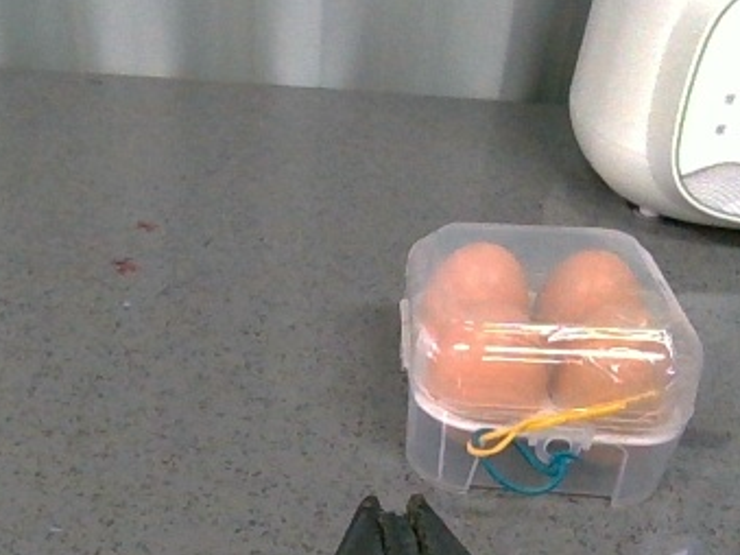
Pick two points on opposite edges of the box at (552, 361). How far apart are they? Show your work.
Real size ≈ 10.2 cm
Opposite edges: (403, 349), (698, 374)
Size in the image = √((698 − 403)² + (374 − 349)²) = 296 px
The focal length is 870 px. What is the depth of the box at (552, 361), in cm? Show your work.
Depth = focal length × real size / size in the image = 870 × 10.2 / 296 = 30.0 cm
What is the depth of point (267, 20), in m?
0.715
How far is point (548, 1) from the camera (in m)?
0.698
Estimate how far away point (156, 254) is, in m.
0.463
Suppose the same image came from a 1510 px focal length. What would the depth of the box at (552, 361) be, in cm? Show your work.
Depth = focal length × real size / size in the image = 1510 × 10.2 / 296 = 52.0 cm
